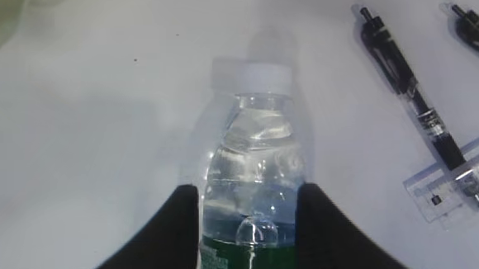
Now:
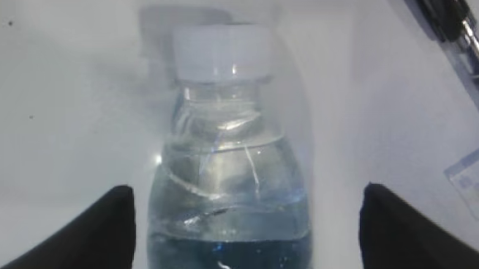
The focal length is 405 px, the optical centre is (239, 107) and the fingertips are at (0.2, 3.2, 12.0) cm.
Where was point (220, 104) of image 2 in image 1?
[259, 109]
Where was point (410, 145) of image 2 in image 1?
[380, 161]
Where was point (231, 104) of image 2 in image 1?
[266, 110]
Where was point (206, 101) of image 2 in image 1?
[250, 109]
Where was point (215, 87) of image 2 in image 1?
[257, 97]
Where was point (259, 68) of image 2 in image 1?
[284, 90]
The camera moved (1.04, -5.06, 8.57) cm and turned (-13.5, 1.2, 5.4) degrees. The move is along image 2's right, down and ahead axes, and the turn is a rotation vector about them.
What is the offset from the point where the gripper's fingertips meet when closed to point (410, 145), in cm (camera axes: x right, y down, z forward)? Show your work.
Same point in image 1: (380, 161)
Lens distortion: small
Without the rotation = (380, 161) rotated by (13.5, -1.2, -5.4) degrees = (370, 52)
Parallax in y = 52 - 145 = -93 px
Pixels from centre = 52 - 107 = -55 px
Depth = (focal length * move down - pixels from centre * move ahead) / parallax = (405 * (-5.06) - (-55) * 8.57) / (-93) = (-2049.3 - (-471.35)) / (-93) = -1577.95 / (-93) = 17.0 cm
Right of the camera = (x - centre x) * depth / focal length = (410 - 239) * 17.0 / 405 = 7.2 cm
Down from the camera = (y - centre y) * depth / focal length = (145 - 107) * 17.0 / 405 = 1.6 cm
From the fingertips = (right, down, depth) - fingertips = (7.2, 1.6, 17.0) - (0.2, 3.2, 12.0) = (7.0, -1.6, 5.0) cm
Would closing now pinch that exact spot? no
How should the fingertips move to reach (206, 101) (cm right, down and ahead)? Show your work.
Same point in image 1: (250, 109)
Lens distortion: small
Without the rotation = (250, 109) rotated by (13.5, -1.2, -5.4) degrees = (237, 11)
Parallax in y = 11 - 101 = -90 px
Pixels from centre = 11 - 107 = -96 px
Depth = (focal length * move down - pixels from centre * move ahead) / parallax = (405 * (-5.06) - (-96) * 8.57) / (-90) = (-2049.3 - (-822.72)) / (-90) = -1226.58 / (-90) = 13.6 cm
Right of the camera = (x - centre x) * depth / focal length = (206 - 239) * 13.6 / 405 = -1.1 cm
Down from the camera = (y - centre y) * depth / focal length = (101 - 107) * 13.6 / 405 = -0.2 cm
From the fingertips = (right, down, depth) - fingertips = (-1.1, -0.2, 13.6) - (0.2, 3.2, 12.0) = (-1.3, -3.4, 1.6) cm
Would closing now pinch that exact spot? no
